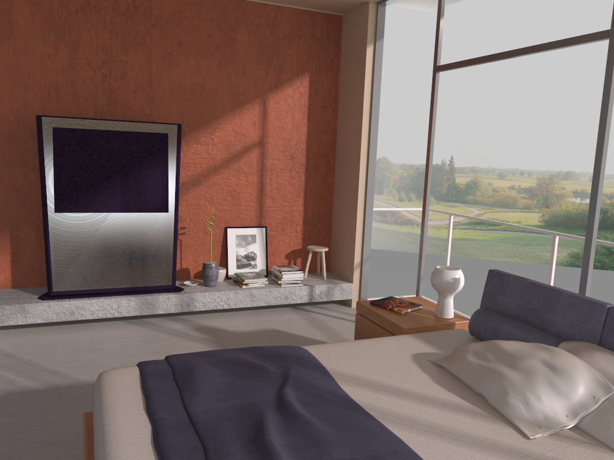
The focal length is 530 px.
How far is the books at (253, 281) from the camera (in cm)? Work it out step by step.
Edges: (233, 281), (267, 282)
Physical span ≈ 35.3 cm
Span in the image = √((267 − 233)² + (282 − 281)²) = 34 px
Depth = focal length × physical span / span in the image = 530 × 35.3 / 34 = 550.3 cm
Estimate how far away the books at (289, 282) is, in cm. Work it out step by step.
Edges: (272, 278), (302, 283)
Physical span ≈ 32.7 cm
Span in the image = √((302 − 272)² + (283 − 278)²) = 30 px
Depth = focal length × physical span / span in the image = 530 × 32.7 / 30 = 577.7 cm
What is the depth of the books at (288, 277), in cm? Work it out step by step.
Edges: (272, 274), (303, 273)
Physical span ≈ 33.6 cm
Span in the image = √((303 − 272)² + (274 − 273)²) = 31 px
Depth = focal length × physical span / span in the image = 530 × 33.6 / 31 = 574.5 cm
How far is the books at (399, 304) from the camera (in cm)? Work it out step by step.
Edges: (370, 301), (421, 308)
Physical span ≈ 37.6 cm
Span in the image = √((421 − 370)² + (308 − 301)²) = 51 px
Depth = focal length × physical span / span in the image = 530 × 37.6 / 51 = 390.7 cm
